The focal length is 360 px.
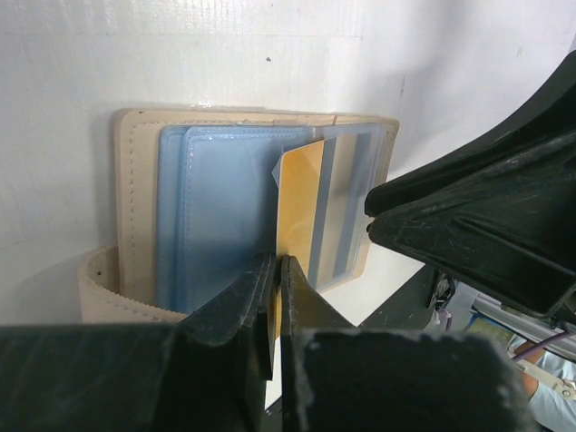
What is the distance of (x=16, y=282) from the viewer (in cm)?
9.3

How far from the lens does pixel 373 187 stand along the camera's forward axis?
210mm

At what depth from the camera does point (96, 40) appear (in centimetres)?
8.6

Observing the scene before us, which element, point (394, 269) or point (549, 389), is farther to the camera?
point (549, 389)

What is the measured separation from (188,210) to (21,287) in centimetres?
5.0

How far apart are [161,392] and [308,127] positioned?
5.26 inches

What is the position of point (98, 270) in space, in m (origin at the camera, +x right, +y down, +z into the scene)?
(-0.056, 0.016, 0.105)

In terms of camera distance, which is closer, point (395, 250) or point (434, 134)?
point (395, 250)

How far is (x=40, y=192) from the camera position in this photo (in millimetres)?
89

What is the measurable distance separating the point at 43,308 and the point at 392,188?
0.15 m

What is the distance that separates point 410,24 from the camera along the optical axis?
0.18m

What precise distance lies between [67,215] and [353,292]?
0.20 m

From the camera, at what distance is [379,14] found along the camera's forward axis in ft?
0.53

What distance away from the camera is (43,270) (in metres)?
0.10

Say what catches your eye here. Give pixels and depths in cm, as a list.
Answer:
- orange credit card (301, 195): 15.8 cm

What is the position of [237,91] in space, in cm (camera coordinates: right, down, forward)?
(-1.7, -4.2, 12.1)

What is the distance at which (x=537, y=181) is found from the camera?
0.13 m

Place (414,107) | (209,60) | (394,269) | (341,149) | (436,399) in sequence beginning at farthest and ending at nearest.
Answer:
(394,269), (414,107), (341,149), (209,60), (436,399)
